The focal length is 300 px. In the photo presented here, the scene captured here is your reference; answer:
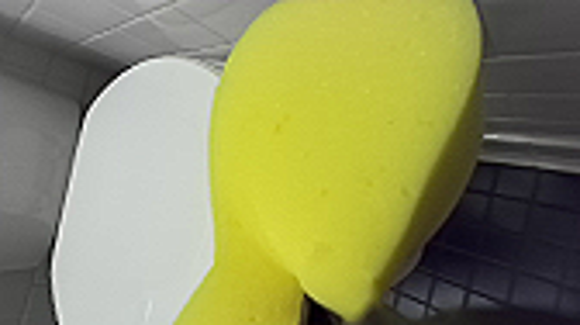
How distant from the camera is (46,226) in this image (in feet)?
1.787

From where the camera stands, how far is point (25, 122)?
1.669 ft

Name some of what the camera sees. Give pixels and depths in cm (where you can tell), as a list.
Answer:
- dark floor (509, 223): 44.2 cm
- sponge (346, 150)
- lid (139, 188)

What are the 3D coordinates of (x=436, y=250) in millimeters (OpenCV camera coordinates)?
(256, 141, 495)

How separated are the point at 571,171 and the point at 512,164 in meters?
0.065

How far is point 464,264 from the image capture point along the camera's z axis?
46.9cm

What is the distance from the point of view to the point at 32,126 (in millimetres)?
515

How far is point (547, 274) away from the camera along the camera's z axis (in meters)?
0.408

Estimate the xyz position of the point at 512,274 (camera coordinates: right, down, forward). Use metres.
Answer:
(0.332, 0.158, 0.430)

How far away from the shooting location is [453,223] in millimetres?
488

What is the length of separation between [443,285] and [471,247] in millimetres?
75

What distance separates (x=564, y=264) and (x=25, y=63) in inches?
37.42

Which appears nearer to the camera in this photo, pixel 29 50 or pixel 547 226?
pixel 547 226

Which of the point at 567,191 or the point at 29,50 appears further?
the point at 29,50

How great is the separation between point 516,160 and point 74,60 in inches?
32.53

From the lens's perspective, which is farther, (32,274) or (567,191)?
(32,274)

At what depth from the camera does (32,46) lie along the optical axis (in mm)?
581

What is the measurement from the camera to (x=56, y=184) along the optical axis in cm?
54.3
